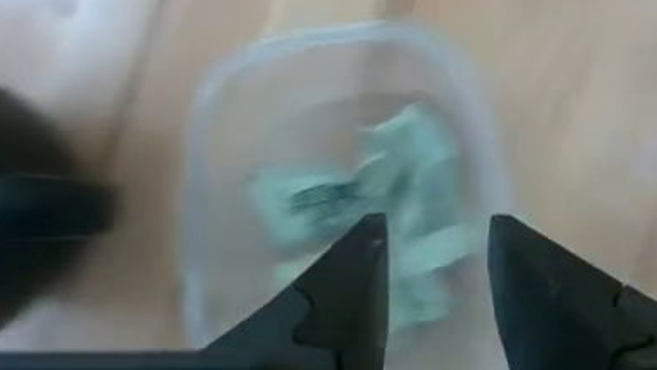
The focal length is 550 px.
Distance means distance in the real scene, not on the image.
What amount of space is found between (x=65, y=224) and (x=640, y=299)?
6.05 inches

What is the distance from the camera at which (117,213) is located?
239 mm

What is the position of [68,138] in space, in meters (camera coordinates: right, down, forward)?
(-0.110, -0.020, 0.247)

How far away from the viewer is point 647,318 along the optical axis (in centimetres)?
6.3

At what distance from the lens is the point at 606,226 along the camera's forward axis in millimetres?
181

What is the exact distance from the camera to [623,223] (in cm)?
18.0

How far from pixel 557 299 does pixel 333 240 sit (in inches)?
5.00

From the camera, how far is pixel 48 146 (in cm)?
21.2

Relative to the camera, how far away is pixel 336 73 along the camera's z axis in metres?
0.210

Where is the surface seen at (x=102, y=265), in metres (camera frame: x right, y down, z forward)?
(-0.093, 0.033, 0.242)

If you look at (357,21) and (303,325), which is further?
(357,21)

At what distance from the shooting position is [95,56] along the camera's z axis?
24.3 cm

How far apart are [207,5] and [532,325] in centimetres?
19.1

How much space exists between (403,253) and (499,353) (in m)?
0.049

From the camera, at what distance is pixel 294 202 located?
0.198 m

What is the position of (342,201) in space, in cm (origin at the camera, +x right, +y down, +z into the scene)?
(0.5, 0.5, 19.2)

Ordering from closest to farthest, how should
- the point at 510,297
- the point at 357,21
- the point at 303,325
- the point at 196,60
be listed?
the point at 303,325, the point at 510,297, the point at 357,21, the point at 196,60

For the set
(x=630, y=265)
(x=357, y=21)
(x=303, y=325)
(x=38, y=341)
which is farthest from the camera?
(x=38, y=341)

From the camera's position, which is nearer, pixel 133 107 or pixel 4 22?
pixel 133 107

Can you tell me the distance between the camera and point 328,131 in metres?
0.211

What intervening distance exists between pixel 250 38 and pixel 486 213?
0.115 m

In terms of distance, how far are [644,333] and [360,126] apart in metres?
0.154

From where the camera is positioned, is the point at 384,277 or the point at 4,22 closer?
the point at 384,277
